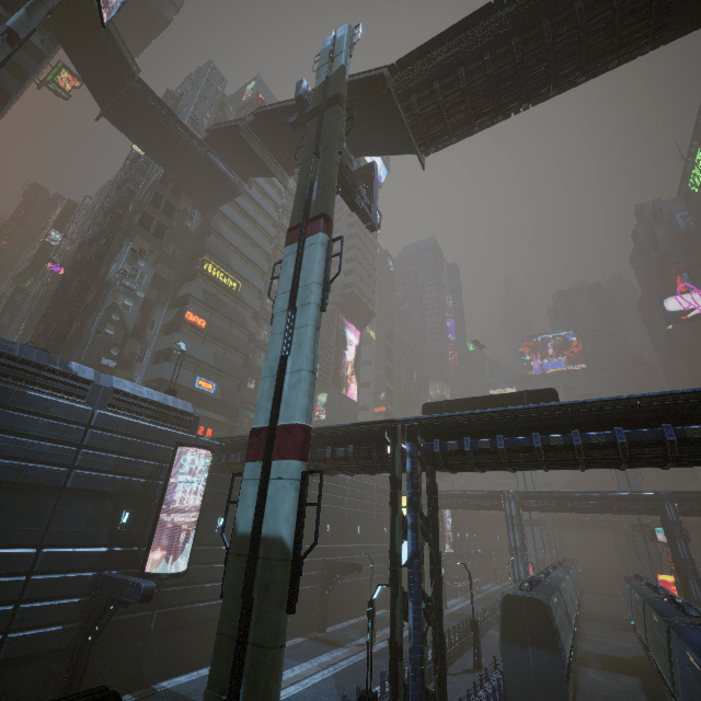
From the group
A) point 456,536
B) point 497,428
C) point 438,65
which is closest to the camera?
point 497,428

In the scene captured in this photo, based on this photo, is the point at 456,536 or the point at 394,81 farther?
the point at 456,536

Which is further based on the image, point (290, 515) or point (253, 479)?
point (253, 479)

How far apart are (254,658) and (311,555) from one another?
22.1 m

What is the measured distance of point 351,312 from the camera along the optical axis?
65062 millimetres

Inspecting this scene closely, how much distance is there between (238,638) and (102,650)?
41.7 ft

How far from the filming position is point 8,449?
14234 millimetres

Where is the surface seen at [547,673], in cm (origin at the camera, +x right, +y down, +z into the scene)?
(917, 1504, 1634)

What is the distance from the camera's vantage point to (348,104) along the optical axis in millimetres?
22172

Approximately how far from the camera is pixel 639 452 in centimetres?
1230

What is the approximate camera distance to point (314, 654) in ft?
74.3

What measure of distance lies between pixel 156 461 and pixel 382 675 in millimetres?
15822

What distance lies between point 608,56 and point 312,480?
3262 cm

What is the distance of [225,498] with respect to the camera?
74.0ft

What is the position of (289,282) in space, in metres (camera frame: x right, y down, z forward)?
(-2.43, -2.73, 13.98)

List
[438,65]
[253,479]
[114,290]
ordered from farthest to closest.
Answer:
[114,290] > [438,65] > [253,479]

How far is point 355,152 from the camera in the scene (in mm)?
26062

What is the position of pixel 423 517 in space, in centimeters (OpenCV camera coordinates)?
(324, 743, 1559)

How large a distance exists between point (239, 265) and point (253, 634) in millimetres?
38294

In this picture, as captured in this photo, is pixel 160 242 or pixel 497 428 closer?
pixel 497 428

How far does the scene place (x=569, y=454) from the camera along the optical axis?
1330 cm

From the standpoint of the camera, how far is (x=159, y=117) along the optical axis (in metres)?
30.4

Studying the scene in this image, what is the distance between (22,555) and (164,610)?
24.9ft
